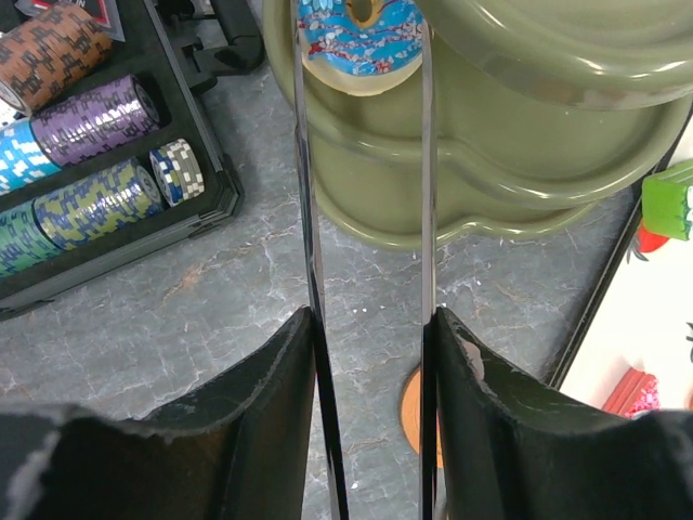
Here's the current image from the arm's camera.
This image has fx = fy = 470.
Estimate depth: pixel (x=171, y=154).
307 millimetres.
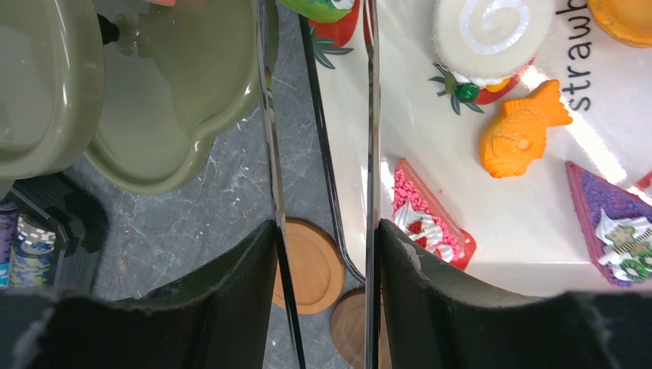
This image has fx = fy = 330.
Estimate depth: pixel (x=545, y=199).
214 millimetres.
